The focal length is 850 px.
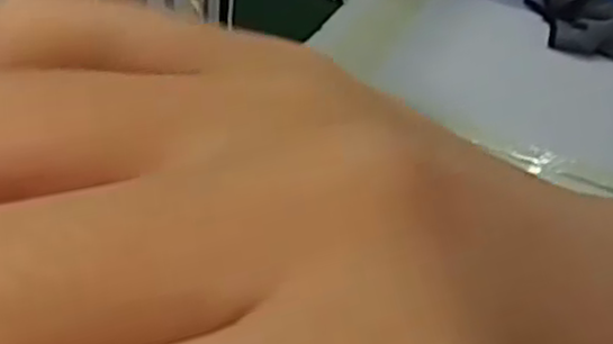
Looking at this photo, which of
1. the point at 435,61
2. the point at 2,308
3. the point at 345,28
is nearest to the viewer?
the point at 2,308

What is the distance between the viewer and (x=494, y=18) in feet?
3.56

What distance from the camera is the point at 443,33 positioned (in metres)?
1.07

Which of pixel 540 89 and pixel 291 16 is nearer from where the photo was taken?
pixel 540 89

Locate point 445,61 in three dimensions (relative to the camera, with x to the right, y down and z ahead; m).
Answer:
(0.176, -0.139, 1.060)

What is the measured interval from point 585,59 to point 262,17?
0.42 metres

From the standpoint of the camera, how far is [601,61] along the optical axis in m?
1.04

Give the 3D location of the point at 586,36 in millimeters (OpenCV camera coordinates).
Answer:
(347, -168, 1036)

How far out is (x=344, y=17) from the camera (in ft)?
3.26

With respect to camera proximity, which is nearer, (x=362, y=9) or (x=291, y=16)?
(x=362, y=9)

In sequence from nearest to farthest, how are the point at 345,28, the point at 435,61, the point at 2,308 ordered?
the point at 2,308, the point at 345,28, the point at 435,61

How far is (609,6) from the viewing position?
1022mm

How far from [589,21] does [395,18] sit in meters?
0.24

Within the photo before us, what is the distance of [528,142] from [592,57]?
16.0 centimetres

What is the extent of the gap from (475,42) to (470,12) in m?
0.05

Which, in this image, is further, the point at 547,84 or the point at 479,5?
the point at 479,5

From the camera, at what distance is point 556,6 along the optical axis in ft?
3.58

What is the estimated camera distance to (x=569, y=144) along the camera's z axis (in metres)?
0.94

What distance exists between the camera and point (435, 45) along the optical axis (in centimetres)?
106.1

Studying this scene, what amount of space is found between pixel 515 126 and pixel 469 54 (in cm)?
11.7

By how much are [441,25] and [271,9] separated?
9.30 inches

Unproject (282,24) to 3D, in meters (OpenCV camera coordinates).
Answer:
(-0.032, -0.199, 1.140)

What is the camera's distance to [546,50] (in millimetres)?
1043
